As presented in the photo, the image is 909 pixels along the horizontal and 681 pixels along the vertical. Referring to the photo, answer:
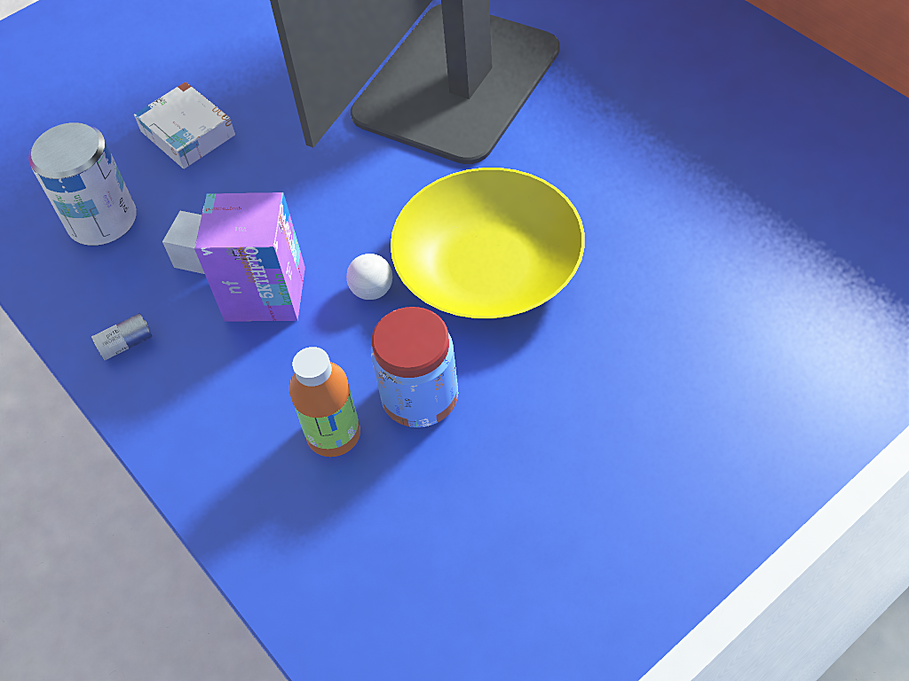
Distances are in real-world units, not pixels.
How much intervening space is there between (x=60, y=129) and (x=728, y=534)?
0.73 meters

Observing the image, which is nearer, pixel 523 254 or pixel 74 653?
pixel 523 254

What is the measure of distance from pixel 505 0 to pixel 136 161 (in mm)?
474

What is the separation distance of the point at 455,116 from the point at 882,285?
0.47 metres

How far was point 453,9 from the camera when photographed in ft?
3.60

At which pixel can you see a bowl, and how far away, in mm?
[487,243], 1084 mm

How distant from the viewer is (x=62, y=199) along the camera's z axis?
1.06 metres

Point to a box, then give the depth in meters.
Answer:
(185, 124), 1.173 meters

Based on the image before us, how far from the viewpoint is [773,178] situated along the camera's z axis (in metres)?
1.11

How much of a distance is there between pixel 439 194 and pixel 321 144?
17.1cm

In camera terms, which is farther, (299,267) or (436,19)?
(436,19)

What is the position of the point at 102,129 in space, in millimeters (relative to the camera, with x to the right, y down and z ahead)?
(-396, -238, 1218)

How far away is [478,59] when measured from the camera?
117.6cm

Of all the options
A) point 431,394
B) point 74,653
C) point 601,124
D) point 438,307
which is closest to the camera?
point 431,394

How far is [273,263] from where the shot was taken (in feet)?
3.20

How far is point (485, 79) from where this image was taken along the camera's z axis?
1209 millimetres

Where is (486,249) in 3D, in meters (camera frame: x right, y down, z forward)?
(0.031, -0.091, 1.080)

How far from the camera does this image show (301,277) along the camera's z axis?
1068 millimetres

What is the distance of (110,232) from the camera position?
110.7 centimetres
